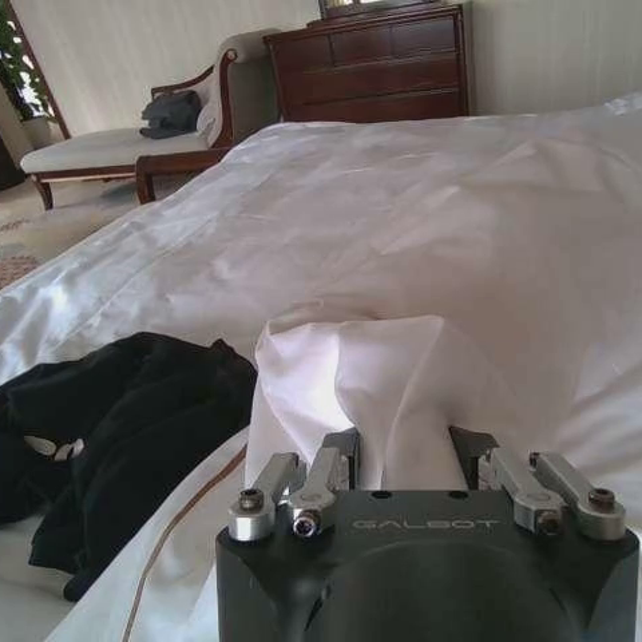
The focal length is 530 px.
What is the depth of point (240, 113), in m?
3.146
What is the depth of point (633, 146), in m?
0.419
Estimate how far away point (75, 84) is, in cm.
399.3
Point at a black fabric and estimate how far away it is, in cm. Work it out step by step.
Location: (171, 113)
Opposite edges: (145, 119), (199, 110)
Size in pixels = √((199 − 145)² + (119 − 110)²) = 55 px
Physical size ≈ 35.9 cm
Distance = focal length × physical size ÷ size in pixels = 530 × 35.9 ÷ 55 = 345.9 cm
